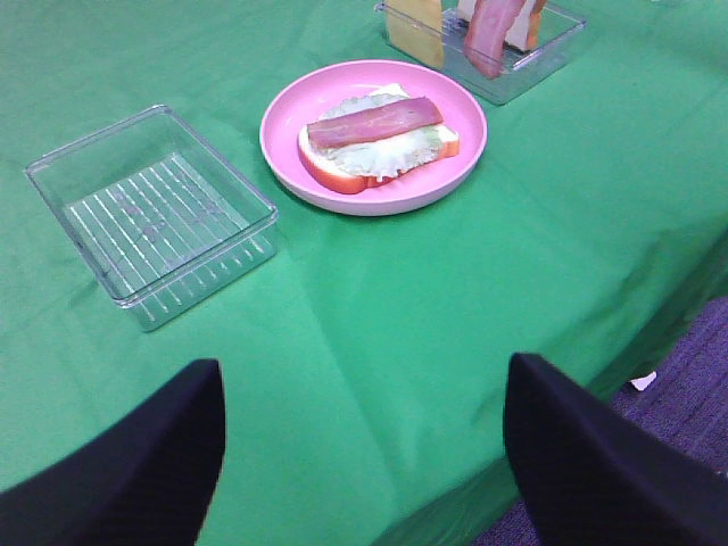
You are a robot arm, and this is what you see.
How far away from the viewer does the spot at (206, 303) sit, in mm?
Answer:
Roughly 435 millimetres from the viewpoint.
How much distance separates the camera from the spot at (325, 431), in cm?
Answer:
Estimated at 36.7 centimetres.
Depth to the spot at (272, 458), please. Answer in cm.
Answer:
35.7 centimetres.
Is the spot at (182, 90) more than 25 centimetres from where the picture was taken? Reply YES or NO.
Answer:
YES
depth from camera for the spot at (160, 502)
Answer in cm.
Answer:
Its depth is about 8.6 centimetres.
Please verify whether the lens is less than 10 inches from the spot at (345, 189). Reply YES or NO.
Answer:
NO
